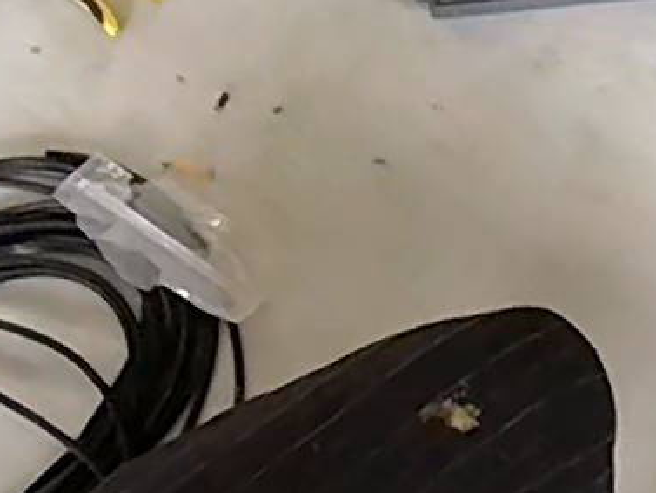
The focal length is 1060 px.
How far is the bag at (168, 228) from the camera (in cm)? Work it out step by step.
Opposite edges: (65, 178), (258, 306)
Real span ≈ 21.2 cm
Span in pixels = √((258 - 65)² + (306 - 178)²) = 232 px
Distance = focal length × real span / span in pixels = 1060 × 21.2 / 232 = 96.9 cm
